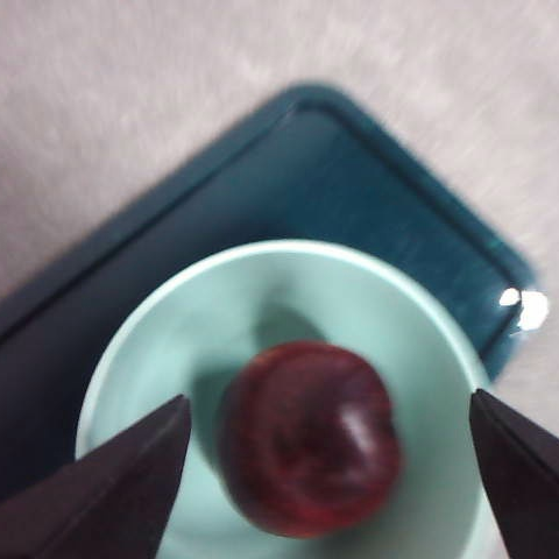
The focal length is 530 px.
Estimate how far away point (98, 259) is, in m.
0.212
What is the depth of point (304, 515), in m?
0.155
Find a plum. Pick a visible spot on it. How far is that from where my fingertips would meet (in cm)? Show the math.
Where the fingertips would meet: at (336, 407), depth ≈ 12.3 cm
Plum: at (310, 438), depth ≈ 15.7 cm
Ahead = object depth - fingertip depth = 15.7 - 12.3 = 3.4 cm
Right of the fingertips ≈ -0.8 cm
Down from the fingertips ≈ 1.7 cm
Distance = √(ahead² + right² + down²) = √(3.4² + (-0.8)² + 1.7²) = 3.9 cm
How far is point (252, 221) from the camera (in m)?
0.235
